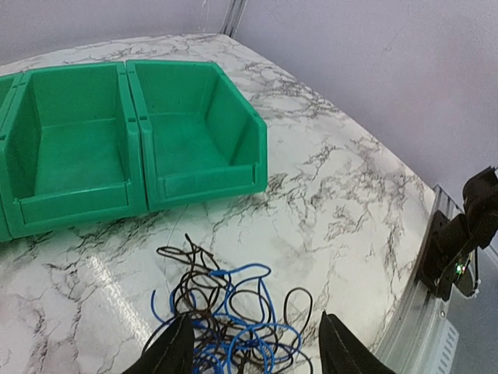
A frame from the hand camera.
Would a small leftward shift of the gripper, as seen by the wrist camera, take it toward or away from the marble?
Away from.

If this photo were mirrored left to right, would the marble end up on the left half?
Yes.

